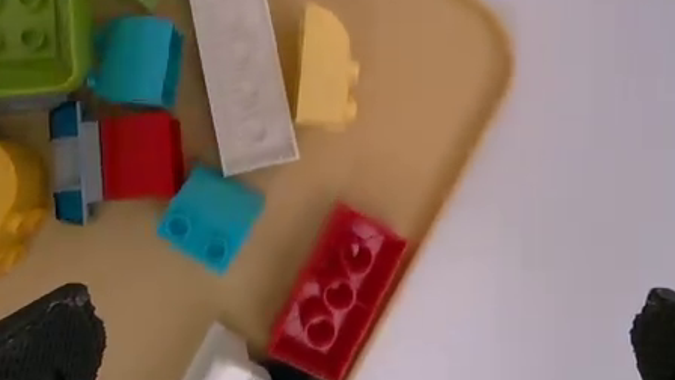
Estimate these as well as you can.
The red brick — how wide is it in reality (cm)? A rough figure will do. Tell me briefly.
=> 4 cm wide.
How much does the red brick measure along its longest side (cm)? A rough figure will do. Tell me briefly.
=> Approximately 7 cm.
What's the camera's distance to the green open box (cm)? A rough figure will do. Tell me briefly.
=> Its depth is about 23 cm.
